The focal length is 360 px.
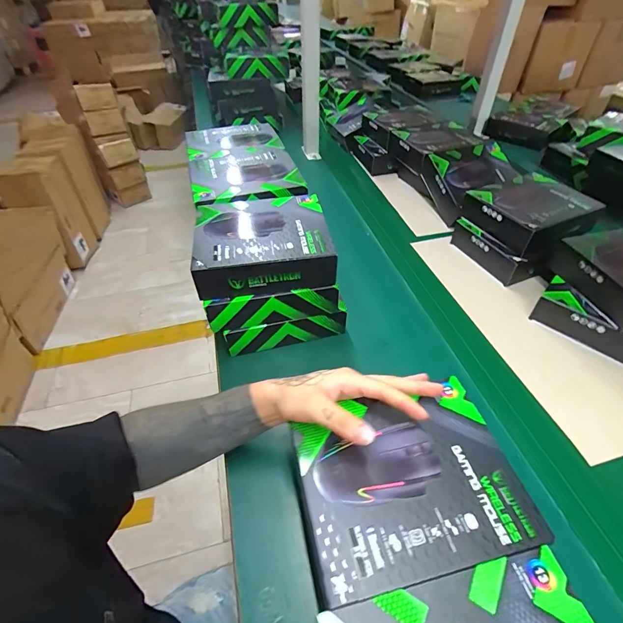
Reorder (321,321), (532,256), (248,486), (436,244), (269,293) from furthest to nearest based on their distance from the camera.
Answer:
(436,244) → (532,256) → (321,321) → (269,293) → (248,486)

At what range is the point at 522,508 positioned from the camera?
0.293 meters

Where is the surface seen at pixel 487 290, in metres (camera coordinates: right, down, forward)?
(0.322, -0.039, 0.654)

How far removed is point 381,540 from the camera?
27.9 centimetres

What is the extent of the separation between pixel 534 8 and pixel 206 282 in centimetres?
228.7

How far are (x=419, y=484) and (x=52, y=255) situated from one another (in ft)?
5.481

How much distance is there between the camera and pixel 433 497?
299 millimetres

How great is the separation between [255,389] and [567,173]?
38.37 inches

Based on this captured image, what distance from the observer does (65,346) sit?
4.721 ft

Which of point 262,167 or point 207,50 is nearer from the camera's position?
point 262,167

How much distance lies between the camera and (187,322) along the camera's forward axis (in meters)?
1.534

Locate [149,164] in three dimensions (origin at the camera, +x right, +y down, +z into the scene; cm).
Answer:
(-115.2, -104.4, 254.1)

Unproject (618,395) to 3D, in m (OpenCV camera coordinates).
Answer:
(0.425, 0.116, 0.495)

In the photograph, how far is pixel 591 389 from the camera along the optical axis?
1.663 feet

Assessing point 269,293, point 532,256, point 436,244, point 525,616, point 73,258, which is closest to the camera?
point 525,616

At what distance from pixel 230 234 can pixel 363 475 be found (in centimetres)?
33.6

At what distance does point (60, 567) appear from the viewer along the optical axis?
237mm

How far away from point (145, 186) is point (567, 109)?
6.564 ft

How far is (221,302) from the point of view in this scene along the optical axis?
0.469m

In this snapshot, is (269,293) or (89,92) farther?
(89,92)

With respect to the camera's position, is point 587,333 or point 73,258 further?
point 73,258

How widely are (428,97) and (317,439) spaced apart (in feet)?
4.922

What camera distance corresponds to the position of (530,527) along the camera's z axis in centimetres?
28.4
